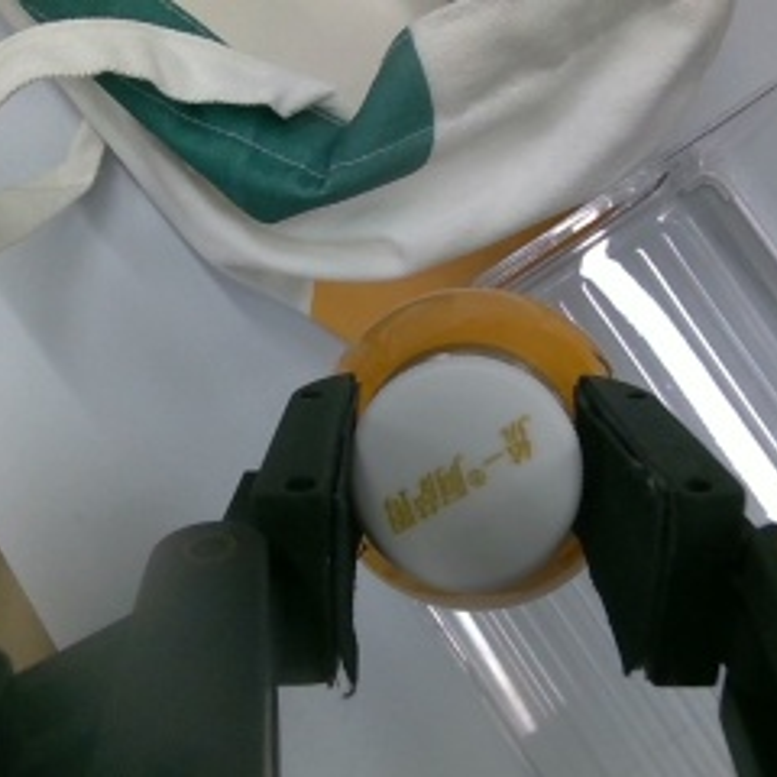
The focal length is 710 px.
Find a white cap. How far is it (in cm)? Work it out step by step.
Position in the image: (467, 451)
Endpoints: (467, 354), (467, 590)
Span in pixels = 590 - 354 = 236 px
Physical span ≈ 3.0 cm
Depth = focal length × physical span / span in pixels = 710 × 3.0 / 236 = 9.0 cm
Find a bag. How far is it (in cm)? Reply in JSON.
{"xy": [344, 137], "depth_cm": 17.0}
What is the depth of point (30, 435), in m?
0.280
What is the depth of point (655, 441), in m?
0.083
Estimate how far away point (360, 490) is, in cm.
8.9
